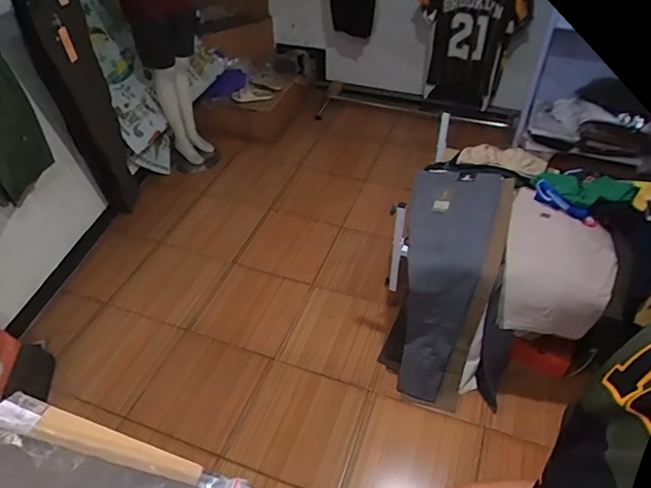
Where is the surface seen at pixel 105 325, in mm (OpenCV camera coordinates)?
(-889, 328, 1936)

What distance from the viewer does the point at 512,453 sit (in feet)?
5.128

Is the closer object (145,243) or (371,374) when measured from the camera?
(371,374)

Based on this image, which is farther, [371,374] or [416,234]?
[371,374]

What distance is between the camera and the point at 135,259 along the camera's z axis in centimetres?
214.8

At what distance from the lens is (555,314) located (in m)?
1.422

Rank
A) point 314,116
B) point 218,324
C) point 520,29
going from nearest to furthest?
point 218,324, point 520,29, point 314,116

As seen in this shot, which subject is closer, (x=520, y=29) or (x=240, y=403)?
(x=240, y=403)

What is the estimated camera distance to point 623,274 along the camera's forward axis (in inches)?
55.78

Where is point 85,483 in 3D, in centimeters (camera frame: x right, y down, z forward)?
(-29.2, 29.2, 58.2)

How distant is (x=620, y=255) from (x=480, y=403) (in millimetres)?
659

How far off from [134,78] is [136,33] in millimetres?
211

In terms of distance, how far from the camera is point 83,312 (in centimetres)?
196.7

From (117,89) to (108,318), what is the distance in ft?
3.523

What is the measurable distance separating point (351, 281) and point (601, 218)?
3.192ft

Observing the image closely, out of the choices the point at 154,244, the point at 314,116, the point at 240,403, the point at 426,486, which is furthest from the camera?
the point at 314,116

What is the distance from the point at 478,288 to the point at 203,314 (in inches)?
42.88

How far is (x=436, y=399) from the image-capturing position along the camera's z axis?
1.708m

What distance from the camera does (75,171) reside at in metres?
2.116

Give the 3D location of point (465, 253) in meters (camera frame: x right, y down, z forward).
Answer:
(0.473, 0.031, 1.614)

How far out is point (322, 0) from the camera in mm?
2596

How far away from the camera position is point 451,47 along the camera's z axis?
2635 millimetres

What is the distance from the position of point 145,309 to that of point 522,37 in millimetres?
2323
